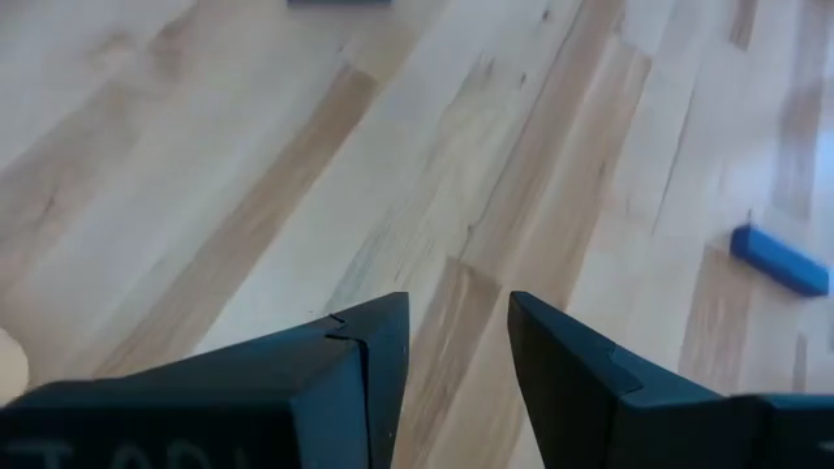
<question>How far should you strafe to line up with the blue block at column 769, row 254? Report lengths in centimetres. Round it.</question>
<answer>right 25</answer>
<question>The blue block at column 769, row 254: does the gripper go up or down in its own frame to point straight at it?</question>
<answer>down</answer>
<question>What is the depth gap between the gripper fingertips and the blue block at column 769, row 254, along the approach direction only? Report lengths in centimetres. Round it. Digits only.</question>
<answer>19</answer>
